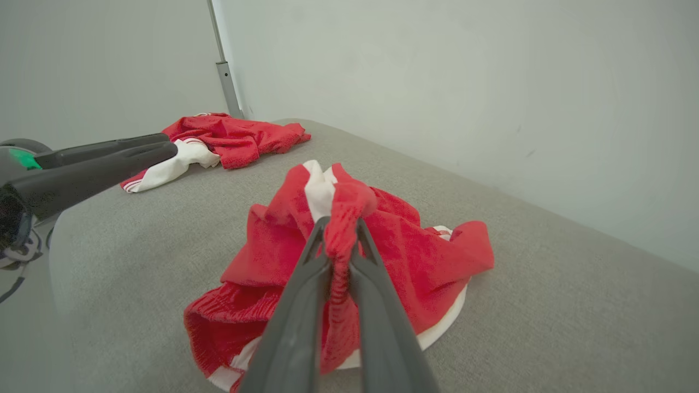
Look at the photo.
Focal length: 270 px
Question: Give the depth of point (492, 53) relative to the camera.
Answer: 0.43 m.

Question: What's the depth of point (127, 88) in this frame?
Answer: 0.82 m.

Question: Point (64, 103) and point (519, 144): which is further from the camera?
Answer: Point (64, 103).

